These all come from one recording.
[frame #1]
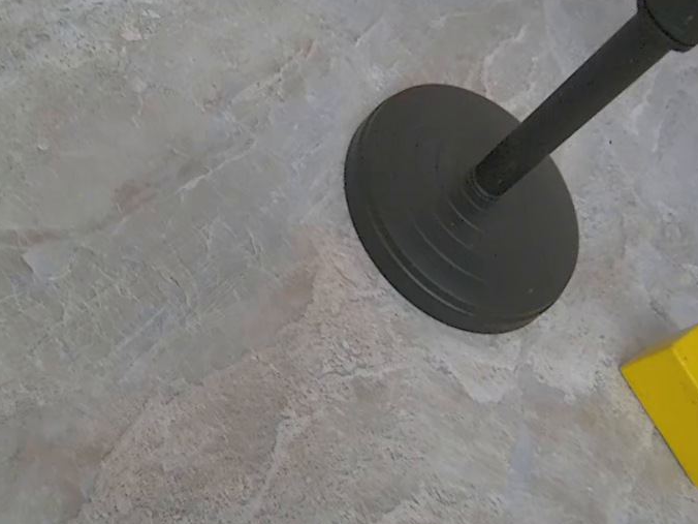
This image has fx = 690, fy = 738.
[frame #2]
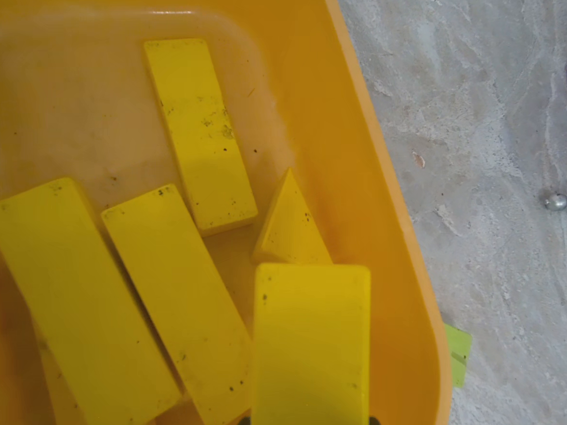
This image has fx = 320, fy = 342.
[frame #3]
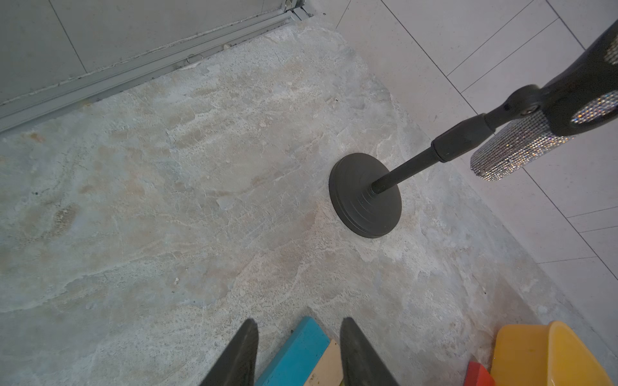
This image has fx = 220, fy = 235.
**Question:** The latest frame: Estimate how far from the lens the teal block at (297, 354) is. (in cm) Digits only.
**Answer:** 18.9

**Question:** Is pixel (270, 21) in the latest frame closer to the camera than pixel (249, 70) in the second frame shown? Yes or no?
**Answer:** No.

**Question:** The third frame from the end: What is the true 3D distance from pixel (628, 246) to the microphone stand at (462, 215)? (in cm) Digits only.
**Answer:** 11.0

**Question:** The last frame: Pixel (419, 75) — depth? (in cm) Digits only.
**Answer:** 38.1

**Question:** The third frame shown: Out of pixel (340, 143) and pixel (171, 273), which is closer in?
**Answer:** pixel (171, 273)

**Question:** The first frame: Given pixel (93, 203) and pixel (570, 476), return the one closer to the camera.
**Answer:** pixel (93, 203)

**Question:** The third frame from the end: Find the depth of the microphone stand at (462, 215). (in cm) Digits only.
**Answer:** 29.9

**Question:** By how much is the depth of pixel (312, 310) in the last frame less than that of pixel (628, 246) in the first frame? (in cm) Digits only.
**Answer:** 14.8

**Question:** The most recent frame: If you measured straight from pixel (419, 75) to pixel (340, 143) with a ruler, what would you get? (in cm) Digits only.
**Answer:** 21.5

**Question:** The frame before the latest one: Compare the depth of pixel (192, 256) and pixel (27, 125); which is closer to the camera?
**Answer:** pixel (192, 256)

